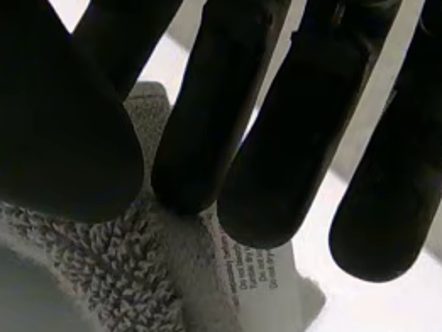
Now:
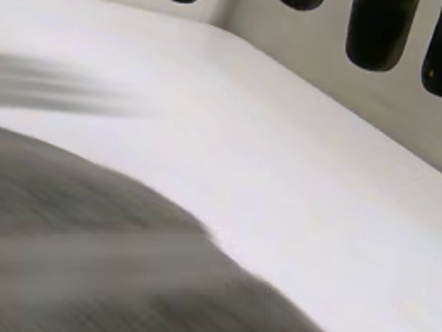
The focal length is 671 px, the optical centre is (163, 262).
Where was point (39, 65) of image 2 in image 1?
out of view
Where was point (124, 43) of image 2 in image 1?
out of view
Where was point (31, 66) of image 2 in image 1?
out of view
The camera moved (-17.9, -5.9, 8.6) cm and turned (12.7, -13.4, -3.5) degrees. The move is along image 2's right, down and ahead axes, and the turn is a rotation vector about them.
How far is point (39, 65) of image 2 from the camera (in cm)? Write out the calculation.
Same point in image 1: out of view, so can't triangulate
Depth: about 54.9 cm
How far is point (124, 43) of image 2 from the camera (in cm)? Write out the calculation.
Same point in image 1: out of view, so can't triangulate
Depth: about 68.6 cm
